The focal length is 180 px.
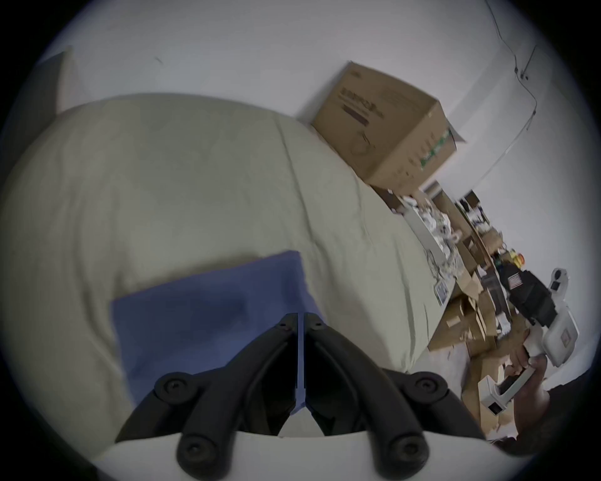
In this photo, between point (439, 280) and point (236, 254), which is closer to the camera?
point (236, 254)

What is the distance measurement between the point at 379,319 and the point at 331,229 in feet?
0.672

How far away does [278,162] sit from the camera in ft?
1.431

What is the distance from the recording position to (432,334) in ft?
1.153

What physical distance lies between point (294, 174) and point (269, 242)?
0.794 ft

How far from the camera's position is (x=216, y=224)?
0.241 meters

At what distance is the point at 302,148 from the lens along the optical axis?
0.590 m

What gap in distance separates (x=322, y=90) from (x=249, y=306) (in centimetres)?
114.8

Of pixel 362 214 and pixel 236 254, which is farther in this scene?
pixel 362 214

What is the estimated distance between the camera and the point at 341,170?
0.647 meters

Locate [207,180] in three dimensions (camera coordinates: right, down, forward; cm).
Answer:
(-16.8, -10.9, 28.1)

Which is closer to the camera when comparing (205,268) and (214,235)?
(205,268)

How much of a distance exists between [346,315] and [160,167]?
16.48 inches

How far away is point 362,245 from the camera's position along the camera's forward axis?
0.398 meters

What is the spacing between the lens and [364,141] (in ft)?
2.266

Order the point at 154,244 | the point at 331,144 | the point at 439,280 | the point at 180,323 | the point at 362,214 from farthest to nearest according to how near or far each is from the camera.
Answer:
the point at 331,144
the point at 439,280
the point at 362,214
the point at 154,244
the point at 180,323

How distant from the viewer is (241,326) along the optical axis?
172 millimetres

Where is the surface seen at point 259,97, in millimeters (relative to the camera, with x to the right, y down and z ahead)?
(-215, -749, 712)

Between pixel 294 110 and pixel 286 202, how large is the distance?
0.854m

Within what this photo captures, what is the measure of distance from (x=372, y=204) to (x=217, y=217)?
51.7 centimetres

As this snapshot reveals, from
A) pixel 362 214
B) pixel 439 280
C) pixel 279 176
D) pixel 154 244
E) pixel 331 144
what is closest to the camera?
pixel 154 244

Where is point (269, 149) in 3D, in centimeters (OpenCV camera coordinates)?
(-8.9, -26.8, 46.8)

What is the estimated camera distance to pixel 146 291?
139mm
